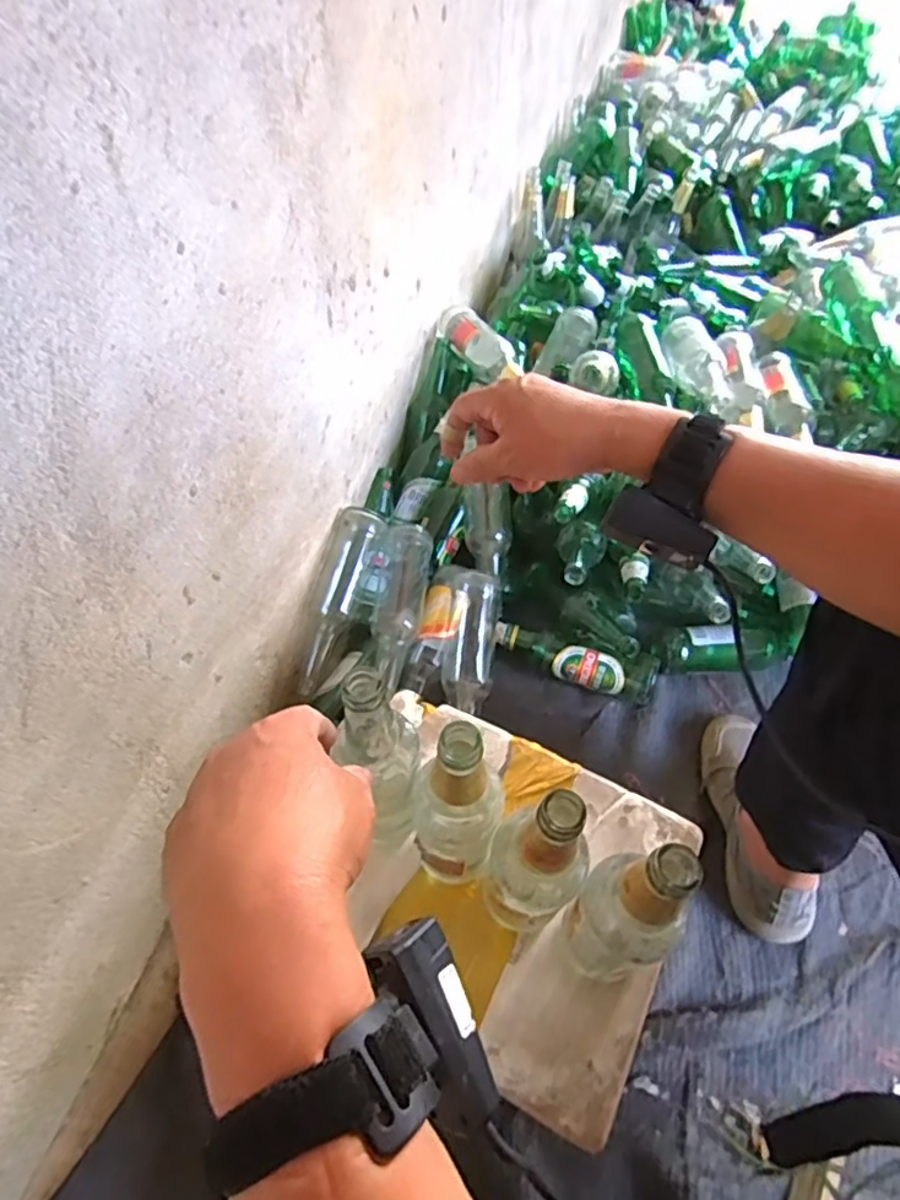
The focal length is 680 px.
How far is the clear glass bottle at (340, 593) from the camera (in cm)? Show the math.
Endpoints: (364, 507), (301, 701)
Physical span ≈ 28.3 cm
Span in pixels = √((364 - 301)² + (701 - 507)²) = 204 px
Depth = focal length × physical span / span in pixels = 680 × 28.3 / 204 = 94.3 cm
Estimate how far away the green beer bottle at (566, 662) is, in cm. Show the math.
Endpoints: (496, 643), (655, 684)
Physical span ≈ 22.6 cm
Span in pixels = √((655 - 496)² + (684 - 643)²) = 164 px
Depth = focal length × physical span / span in pixels = 680 × 22.6 / 164 = 93.7 cm
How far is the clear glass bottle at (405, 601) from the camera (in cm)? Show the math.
Endpoints: (417, 525), (388, 698)
Physical span ≈ 24.8 cm
Span in pixels = √((417 - 388)² + (698 - 525)²) = 175 px
Depth = focal length × physical span / span in pixels = 680 × 24.8 / 175 = 96.4 cm
